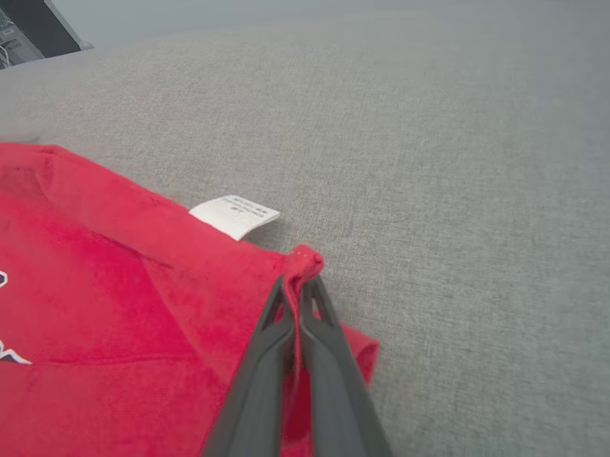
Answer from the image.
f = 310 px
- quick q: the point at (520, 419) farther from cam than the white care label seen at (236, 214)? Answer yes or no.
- no
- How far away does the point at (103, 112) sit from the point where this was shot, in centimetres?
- The distance between the lens and the point at (103, 112) is 25.8 cm.
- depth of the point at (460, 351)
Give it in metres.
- The point at (460, 351) lies at roughly 0.111 m from the camera.
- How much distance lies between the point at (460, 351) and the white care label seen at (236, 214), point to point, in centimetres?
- The white care label seen at (236, 214) lies at a distance from the point at (460, 351) of about 10.6 cm.
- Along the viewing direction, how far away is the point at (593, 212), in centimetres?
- The camera is separated from the point at (593, 212) by 13.2 cm.
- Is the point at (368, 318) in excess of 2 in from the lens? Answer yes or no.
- yes
